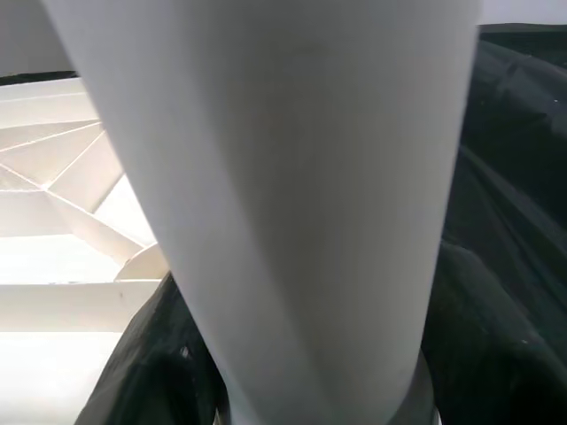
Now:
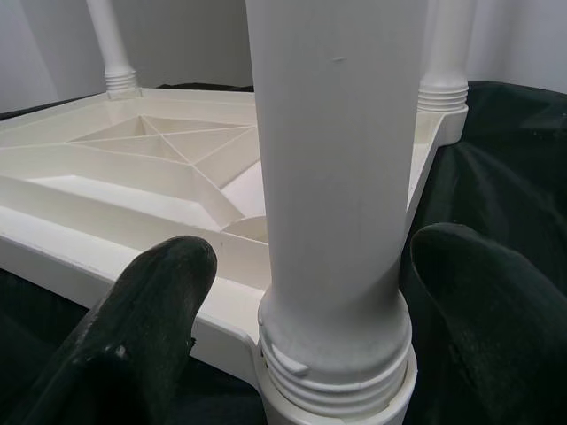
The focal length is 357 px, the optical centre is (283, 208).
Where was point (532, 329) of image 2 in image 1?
on the gripper
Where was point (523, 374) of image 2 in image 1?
on the gripper
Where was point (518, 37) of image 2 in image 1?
out of view
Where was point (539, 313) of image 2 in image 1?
on the gripper
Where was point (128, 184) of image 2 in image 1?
out of view
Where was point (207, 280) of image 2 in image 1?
on the gripper
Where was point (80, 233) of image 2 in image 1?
out of view
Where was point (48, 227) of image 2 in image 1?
out of view
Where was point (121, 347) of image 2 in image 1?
on the gripper
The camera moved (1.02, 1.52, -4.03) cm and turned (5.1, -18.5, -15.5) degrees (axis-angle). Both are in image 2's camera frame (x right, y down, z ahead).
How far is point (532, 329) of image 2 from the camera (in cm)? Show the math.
In image 1: it moves with the camera, so can't triangulate
Depth: about 5.9 cm
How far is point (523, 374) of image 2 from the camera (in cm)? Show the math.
In image 1: it moves with the camera, so can't triangulate
Depth: about 6.1 cm
